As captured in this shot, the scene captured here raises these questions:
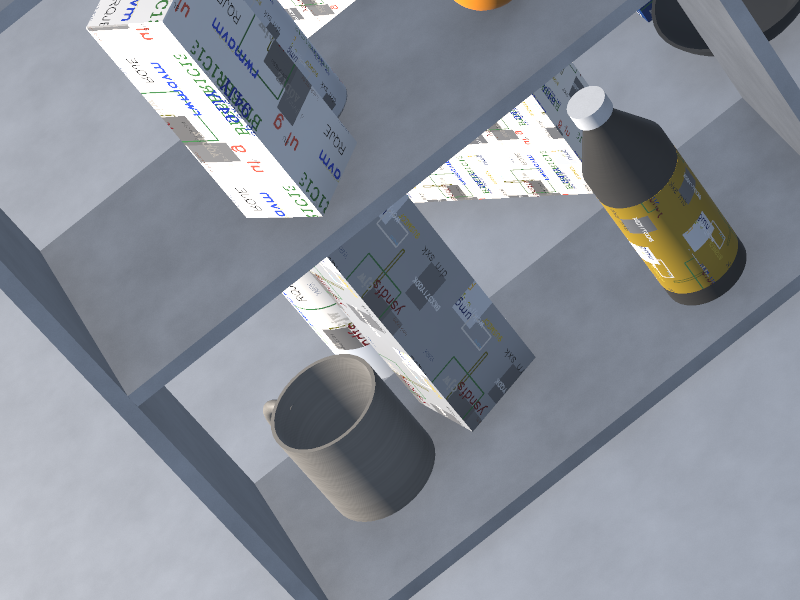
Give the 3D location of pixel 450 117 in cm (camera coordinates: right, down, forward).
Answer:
(3.4, -12.3, 228.7)

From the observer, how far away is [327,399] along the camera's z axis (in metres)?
2.549

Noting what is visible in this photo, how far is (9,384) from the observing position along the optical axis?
286.7 cm

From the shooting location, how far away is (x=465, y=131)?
2274mm

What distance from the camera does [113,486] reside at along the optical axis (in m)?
2.719

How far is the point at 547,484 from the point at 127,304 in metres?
0.348

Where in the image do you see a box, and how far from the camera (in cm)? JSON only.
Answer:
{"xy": [230, 100], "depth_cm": 221.2}

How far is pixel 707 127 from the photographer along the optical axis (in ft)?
8.550

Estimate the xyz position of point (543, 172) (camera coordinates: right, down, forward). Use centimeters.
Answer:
(11.2, -9.9, 264.3)

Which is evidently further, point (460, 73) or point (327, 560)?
point (327, 560)

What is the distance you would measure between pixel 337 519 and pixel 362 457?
87 millimetres

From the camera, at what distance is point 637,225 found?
2432mm

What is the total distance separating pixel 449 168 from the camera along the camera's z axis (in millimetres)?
2685

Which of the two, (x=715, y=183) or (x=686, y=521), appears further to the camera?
(x=715, y=183)

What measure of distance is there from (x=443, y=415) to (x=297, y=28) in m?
0.380

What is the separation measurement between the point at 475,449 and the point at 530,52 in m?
0.363

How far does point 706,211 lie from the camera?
2.451 meters
